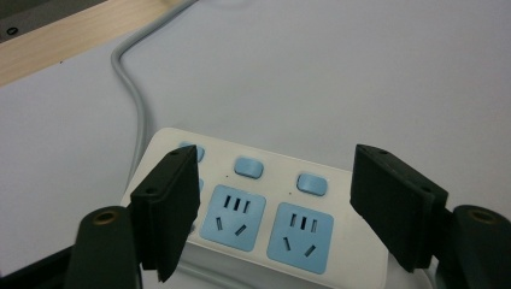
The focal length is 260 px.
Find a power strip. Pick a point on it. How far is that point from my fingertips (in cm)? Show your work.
Where the fingertips would meet: at (277, 162), depth ≈ 11.4 cm
Power strip: at (279, 220), depth ≈ 15.9 cm
Ahead = object depth − fingertip depth = 15.9 − 11.4 = 4.5 cm
Right of the fingertips ≈ 0.5 cm
Down from the fingertips ≈ 3.9 cm
Total distance = √(ahead² + right² + down²) = √(4.5² + 0.5² + 3.9²) = 6.0 cm
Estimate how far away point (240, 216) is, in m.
0.161
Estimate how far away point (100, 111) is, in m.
0.234
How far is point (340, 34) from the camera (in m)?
0.262
